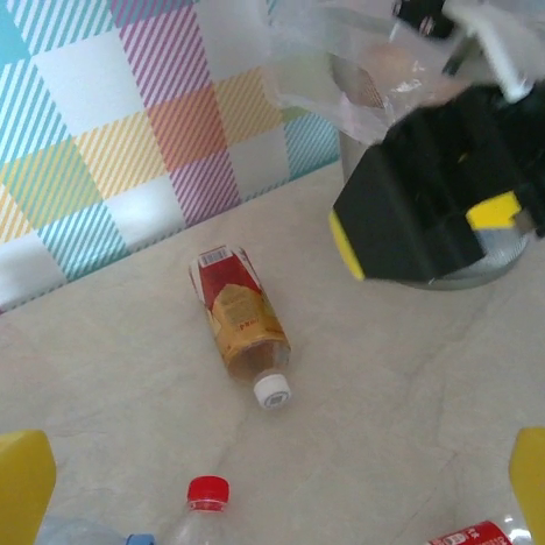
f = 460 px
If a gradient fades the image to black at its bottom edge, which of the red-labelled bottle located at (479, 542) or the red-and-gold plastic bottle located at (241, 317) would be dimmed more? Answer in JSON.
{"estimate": "the red-labelled bottle"}
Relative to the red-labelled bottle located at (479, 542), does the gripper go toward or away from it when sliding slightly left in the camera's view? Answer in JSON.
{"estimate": "away from"}
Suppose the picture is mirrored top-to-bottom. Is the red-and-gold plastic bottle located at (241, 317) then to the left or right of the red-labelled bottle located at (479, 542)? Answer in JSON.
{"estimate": "left"}
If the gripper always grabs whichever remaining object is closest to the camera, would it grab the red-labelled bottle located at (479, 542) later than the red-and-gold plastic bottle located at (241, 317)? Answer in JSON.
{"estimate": "no"}
